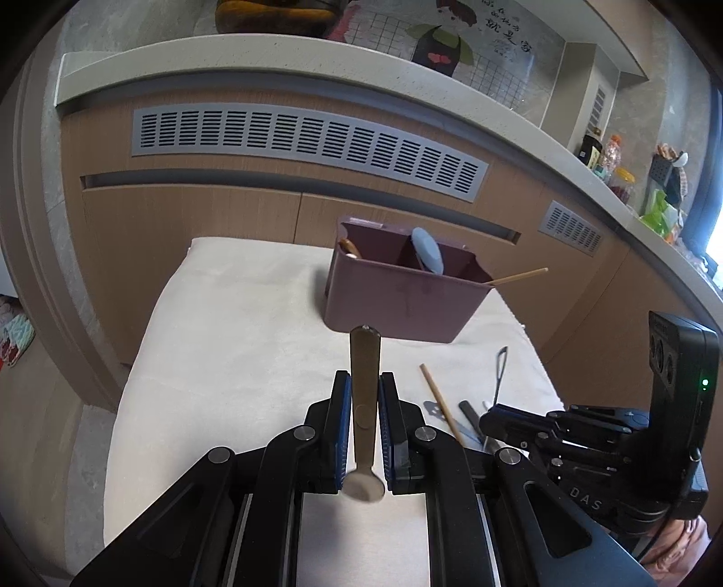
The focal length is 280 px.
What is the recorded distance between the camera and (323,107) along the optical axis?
31.5 cm

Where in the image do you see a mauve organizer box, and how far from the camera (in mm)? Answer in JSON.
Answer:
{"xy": [407, 307], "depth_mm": 307}

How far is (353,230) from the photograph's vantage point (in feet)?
1.039

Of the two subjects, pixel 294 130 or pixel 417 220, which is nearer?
pixel 294 130

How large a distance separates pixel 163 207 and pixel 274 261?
0.743 feet

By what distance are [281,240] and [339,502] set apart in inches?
15.50

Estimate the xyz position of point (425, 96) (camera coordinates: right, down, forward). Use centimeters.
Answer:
(8.8, -29.1, 30.0)

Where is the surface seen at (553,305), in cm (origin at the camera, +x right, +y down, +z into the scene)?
(57.2, 0.0, 69.2)

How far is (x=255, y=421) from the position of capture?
215 mm

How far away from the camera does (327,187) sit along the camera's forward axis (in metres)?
0.408

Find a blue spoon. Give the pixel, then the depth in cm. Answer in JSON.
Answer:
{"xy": [427, 255], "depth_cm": 31.7}

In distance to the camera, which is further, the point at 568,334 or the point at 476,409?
the point at 568,334

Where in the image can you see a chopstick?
[520,276]

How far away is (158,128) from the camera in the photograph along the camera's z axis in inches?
10.55

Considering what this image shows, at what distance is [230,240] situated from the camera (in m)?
0.412

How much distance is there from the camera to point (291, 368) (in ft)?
0.886

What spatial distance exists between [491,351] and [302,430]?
0.354m

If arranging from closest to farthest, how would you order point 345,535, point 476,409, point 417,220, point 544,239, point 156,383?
point 345,535, point 156,383, point 476,409, point 417,220, point 544,239

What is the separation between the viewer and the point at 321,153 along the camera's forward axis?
361mm

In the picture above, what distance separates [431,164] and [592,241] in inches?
21.38

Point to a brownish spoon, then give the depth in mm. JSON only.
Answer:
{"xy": [365, 357], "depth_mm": 101}
